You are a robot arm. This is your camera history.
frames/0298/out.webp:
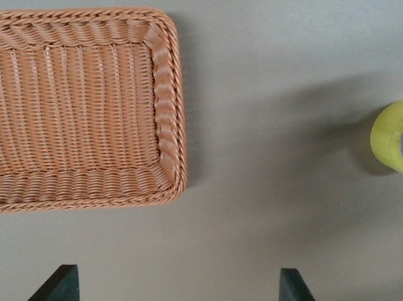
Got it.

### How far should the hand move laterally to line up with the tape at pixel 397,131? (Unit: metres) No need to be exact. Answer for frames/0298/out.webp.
right by 0.28

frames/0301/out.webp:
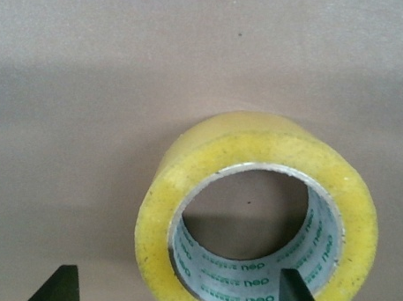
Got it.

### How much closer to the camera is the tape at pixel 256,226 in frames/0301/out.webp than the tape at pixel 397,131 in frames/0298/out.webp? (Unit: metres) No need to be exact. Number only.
0.27

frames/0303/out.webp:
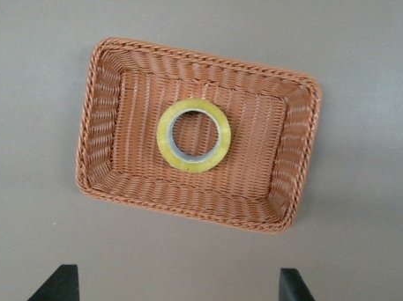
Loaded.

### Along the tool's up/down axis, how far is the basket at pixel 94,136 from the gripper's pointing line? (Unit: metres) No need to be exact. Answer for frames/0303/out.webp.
up by 0.06

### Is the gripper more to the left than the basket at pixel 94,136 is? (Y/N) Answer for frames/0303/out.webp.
N

